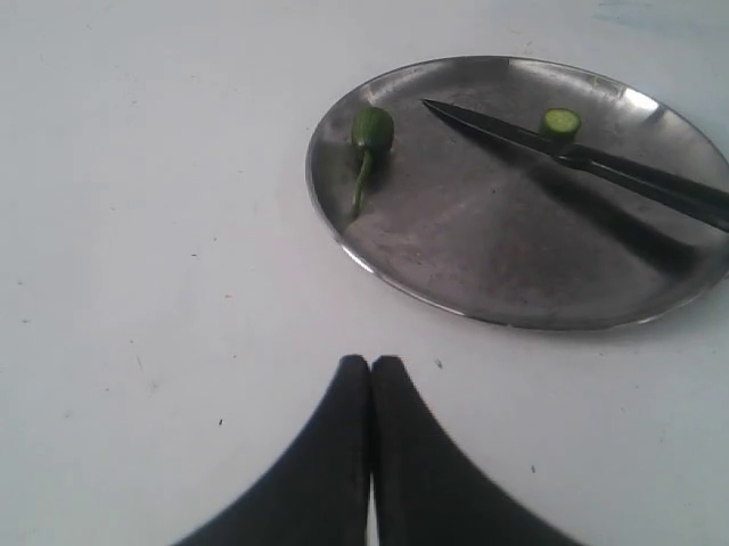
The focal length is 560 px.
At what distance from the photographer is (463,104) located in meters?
0.394

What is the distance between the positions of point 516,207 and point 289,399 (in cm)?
17.2

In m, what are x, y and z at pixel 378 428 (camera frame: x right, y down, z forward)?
(0.003, 0.028, 0.088)

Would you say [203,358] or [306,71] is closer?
[203,358]

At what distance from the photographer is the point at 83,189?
32.7 cm

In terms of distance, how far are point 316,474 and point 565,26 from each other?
1.652ft

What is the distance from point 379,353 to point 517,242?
0.341ft

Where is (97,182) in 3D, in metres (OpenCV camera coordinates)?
(-0.156, -0.038, 0.333)

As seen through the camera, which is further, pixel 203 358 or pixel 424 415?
pixel 203 358

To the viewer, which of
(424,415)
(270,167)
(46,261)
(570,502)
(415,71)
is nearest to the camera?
(424,415)

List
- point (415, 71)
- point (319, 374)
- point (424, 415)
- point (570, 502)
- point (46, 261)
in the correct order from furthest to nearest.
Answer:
point (415, 71) > point (46, 261) > point (319, 374) > point (570, 502) > point (424, 415)

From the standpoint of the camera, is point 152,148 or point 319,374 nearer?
point 319,374

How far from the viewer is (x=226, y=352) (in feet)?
0.815

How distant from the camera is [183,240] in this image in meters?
0.299

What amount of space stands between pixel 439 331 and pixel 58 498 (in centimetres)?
16.3

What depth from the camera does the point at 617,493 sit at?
209 millimetres

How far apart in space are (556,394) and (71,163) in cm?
30.3

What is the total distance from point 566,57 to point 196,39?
0.303 m

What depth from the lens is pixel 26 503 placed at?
20.0cm

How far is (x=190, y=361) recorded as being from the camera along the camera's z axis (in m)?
0.245

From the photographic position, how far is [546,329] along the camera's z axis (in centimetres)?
25.9

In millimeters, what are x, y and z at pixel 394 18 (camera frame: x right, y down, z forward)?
(29, -205, 505)

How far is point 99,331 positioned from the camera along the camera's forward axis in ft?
0.836
